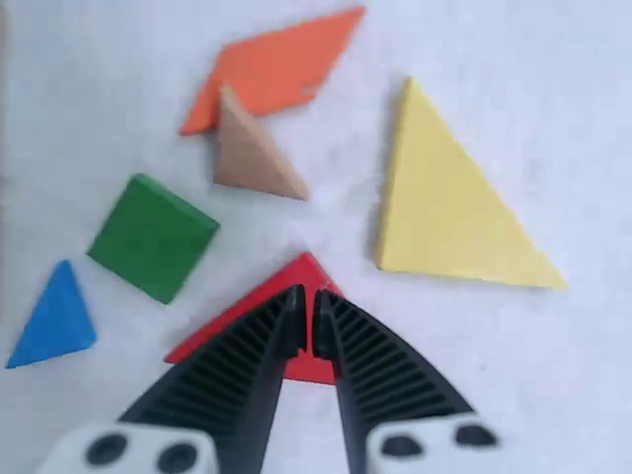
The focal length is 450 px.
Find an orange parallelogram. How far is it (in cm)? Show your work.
Position in the image: (277, 64)
Edge pixels: (262, 32), (283, 108)
Size in the image = √((283 - 262)² + (108 - 32)²) = 79 px
Actual size ≈ 2.6 cm
Distance from the camera = focal length × actual size / size in the image = 450 × 2.6 / 79 = 14.8 cm
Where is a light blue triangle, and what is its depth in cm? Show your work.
Position in the image: (54, 320)
Edge pixels: (33, 312), (94, 341)
Size in the image = √((94 - 33)² + (341 - 312)²) = 68 px
Actual size ≈ 2.4 cm
Distance from the camera = focal length × actual size / size in the image = 450 × 2.4 / 68 = 15.9 cm
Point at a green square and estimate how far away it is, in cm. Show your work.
Position in the image: (153, 238)
Edge pixels: (110, 211), (194, 265)
Size in the image = √((194 - 110)² + (265 - 211)²) = 100 px
Actual size ≈ 3.4 cm
Distance from the camera = focal length × actual size / size in the image = 450 × 3.4 / 100 = 15.3 cm
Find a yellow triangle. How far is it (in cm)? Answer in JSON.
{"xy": [444, 211], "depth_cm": 15.5}
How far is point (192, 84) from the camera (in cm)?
15.8
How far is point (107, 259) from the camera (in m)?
0.160
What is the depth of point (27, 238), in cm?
16.8
